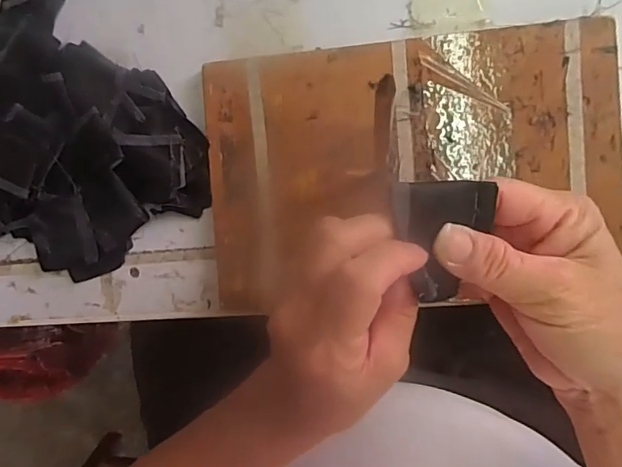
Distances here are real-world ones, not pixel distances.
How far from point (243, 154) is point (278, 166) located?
0.027 metres

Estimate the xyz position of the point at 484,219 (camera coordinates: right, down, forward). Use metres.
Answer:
(0.076, -0.006, 0.220)

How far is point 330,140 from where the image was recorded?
33.9 centimetres

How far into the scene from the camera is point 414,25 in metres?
0.339

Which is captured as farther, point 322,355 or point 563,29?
point 563,29

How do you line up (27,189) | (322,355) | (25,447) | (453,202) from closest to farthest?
(322,355) → (453,202) → (27,189) → (25,447)

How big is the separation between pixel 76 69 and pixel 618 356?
0.377 meters

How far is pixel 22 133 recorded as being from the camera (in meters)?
0.347

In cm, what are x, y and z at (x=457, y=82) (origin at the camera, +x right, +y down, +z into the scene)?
(9.7, -10.0, 32.9)

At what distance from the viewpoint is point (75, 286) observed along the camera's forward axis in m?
0.379

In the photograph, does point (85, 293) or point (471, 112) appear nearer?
point (471, 112)

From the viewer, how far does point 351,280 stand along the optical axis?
188 millimetres

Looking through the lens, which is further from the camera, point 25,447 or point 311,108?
point 25,447

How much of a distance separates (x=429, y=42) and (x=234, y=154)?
15.3cm

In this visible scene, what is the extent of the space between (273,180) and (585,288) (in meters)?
0.206

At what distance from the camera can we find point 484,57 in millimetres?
325

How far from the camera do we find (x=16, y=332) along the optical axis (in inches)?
41.07

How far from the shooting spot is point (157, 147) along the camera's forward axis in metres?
0.341

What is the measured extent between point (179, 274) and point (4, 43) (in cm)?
22.2

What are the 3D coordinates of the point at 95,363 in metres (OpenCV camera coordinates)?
(-0.510, 0.305, 1.146)

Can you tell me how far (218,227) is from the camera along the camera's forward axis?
0.353 m

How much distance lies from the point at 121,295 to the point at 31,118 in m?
0.148

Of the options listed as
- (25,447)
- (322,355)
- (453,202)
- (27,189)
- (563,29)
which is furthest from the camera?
(25,447)
